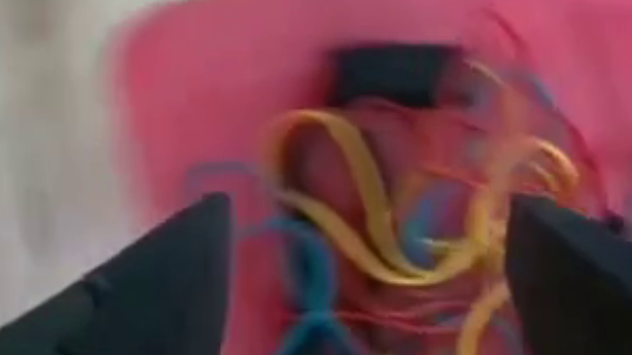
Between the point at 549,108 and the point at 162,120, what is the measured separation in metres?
0.152

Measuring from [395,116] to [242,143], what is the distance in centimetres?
5.9

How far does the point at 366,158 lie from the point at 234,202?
0.168 feet

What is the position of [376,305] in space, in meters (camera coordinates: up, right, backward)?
(-0.043, 0.021, -0.235)

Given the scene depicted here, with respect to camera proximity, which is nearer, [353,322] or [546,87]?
[353,322]

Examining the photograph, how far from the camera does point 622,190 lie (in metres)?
0.272

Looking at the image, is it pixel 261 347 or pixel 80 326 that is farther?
pixel 261 347

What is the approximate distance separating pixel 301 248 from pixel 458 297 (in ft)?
0.191

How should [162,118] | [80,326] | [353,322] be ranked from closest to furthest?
[80,326] → [353,322] → [162,118]

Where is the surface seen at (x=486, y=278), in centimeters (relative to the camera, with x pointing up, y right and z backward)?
(-3.5, 6.0, -24.6)

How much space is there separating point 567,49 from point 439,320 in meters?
0.124

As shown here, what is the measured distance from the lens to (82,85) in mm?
254

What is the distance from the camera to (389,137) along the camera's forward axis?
0.259 meters

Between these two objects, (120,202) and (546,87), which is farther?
(546,87)

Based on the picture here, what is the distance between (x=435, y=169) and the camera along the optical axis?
260mm

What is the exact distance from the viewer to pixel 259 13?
0.218 m

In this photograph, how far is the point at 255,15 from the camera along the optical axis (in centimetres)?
21.9

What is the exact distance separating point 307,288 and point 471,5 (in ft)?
0.405

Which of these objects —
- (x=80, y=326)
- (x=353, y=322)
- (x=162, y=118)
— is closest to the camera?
(x=80, y=326)

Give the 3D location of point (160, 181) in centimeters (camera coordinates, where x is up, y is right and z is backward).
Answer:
(-0.1, -5.7, -25.2)

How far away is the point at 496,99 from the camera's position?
269 millimetres

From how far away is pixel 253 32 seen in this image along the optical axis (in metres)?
0.234

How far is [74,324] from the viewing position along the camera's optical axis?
0.217ft
